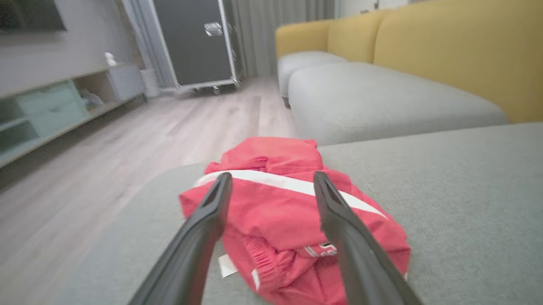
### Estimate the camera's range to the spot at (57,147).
approx. 1.590 m

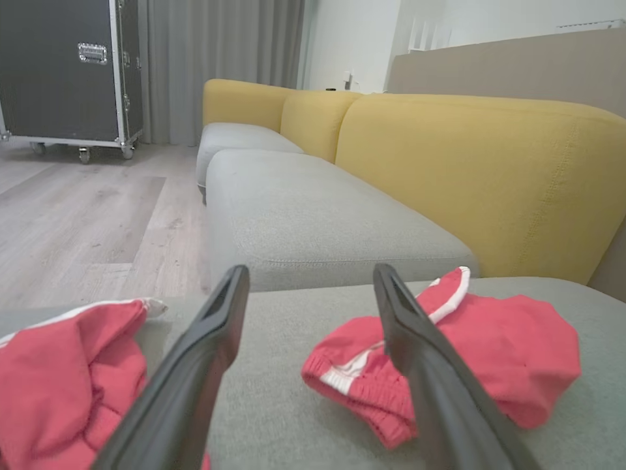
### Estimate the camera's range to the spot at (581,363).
approx. 0.324 m

